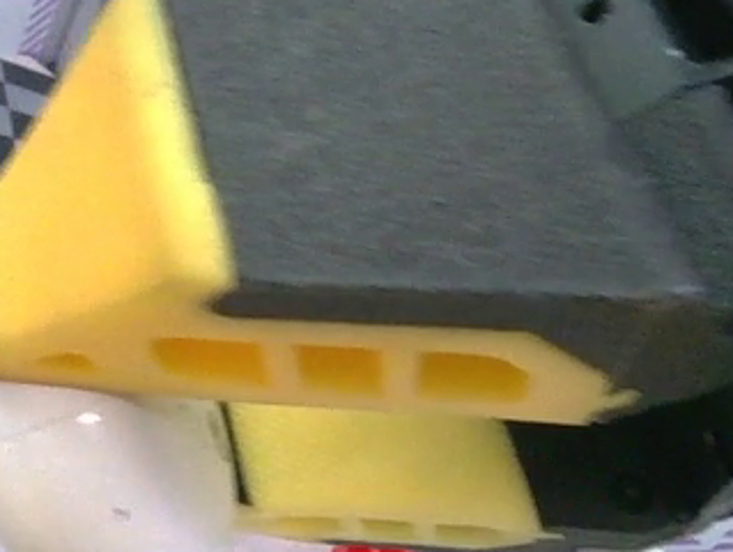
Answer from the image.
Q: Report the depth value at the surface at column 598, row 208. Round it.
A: Roughly 7 cm.
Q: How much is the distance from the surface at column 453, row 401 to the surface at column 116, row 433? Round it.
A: approx 4 cm
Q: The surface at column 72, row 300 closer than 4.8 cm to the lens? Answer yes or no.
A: no
